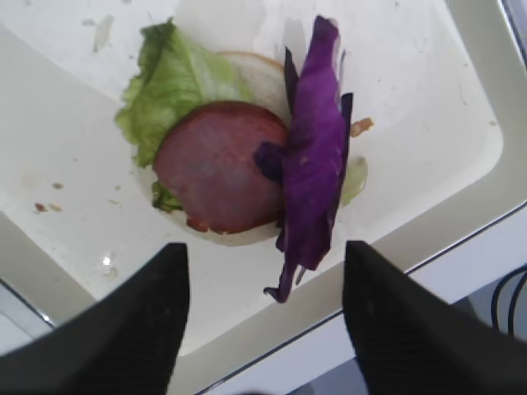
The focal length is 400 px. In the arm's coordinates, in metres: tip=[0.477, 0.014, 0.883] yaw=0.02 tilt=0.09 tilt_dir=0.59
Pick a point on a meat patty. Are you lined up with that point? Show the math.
Meat patty: pixel (219, 164)
Where the gripper would land: (254, 202)
Offset right in the picture ≈ -0.014 m
Offset up in the picture ≈ 0.018 m
Picture right, in the arm's axes = (cos(yaw), sin(yaw)) = (cos(0.02), sin(0.02)) = (1.000, 0.020)
Picture up, in the arm's axes = (-sin(yaw), cos(yaw)) = (-0.020, 1.000)
Move = offset right × picture right + offset up × picture up = -0.014 × (1.000, 0.020) + 0.018 × (-0.020, 1.000) = (-0.014, 0.018) m
New position = tip + move = (0.477, 0.014) + (-0.014, 0.018) = (0.463, 0.032) m
Length of the move = √((-0.014)² + 0.018²) = 0.023 m
Lined up (within 0.02 m)? 0.023 ≥ 0.02, so no
